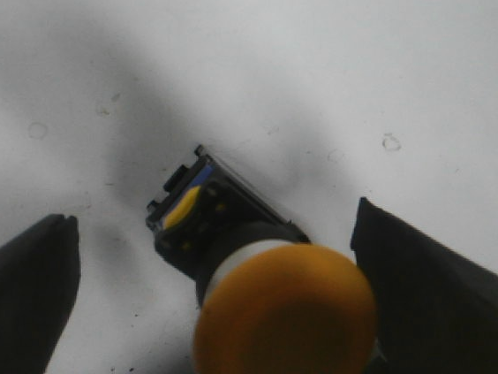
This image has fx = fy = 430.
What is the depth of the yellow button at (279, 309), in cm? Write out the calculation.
Physical size ≈ 3.5 cm
Edge pixels: (202, 309), (374, 309)
Size in pixels = 374 − 202 = 172 px
Depth = focal length × physical size ÷ size in pixels = 430 × 3.5 ÷ 172 = 8.8 cm
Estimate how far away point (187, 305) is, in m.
0.165
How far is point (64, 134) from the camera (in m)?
0.139
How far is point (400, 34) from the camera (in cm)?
16.1
